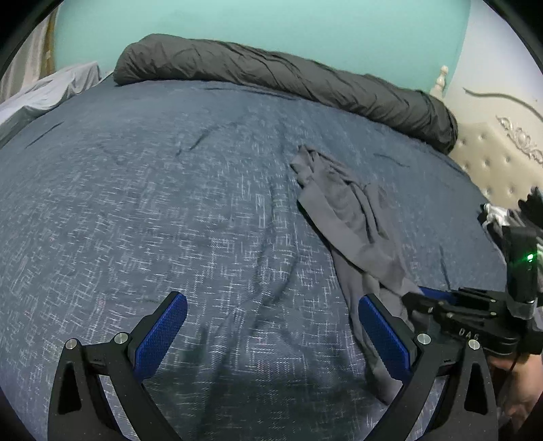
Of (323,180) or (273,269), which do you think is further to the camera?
(323,180)

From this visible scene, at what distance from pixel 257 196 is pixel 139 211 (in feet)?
0.454

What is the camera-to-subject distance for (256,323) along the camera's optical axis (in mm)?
149

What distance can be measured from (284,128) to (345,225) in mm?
313

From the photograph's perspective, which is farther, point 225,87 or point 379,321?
point 225,87

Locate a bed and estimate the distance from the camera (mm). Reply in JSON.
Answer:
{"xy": [135, 189], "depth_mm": 204}

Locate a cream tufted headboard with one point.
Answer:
(491, 159)

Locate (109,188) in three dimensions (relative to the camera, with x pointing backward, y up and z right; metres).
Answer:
(-0.195, 0.052, -0.201)

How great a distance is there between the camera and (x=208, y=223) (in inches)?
7.99

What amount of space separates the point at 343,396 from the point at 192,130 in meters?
0.425

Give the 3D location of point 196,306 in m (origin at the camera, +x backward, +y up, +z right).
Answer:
(-0.147, -0.060, -0.059)

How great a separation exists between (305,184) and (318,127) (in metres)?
0.323

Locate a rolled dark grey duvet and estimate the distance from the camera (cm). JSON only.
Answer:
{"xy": [271, 78], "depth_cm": 65.3}

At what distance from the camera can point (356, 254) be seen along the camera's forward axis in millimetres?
205

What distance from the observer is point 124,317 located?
4.76 inches

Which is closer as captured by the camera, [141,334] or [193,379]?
[141,334]

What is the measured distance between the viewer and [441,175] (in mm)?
561

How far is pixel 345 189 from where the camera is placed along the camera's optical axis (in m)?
0.286

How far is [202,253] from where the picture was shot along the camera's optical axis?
0.180 m

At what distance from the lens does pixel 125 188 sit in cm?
20.1

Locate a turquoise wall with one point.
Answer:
(257,26)
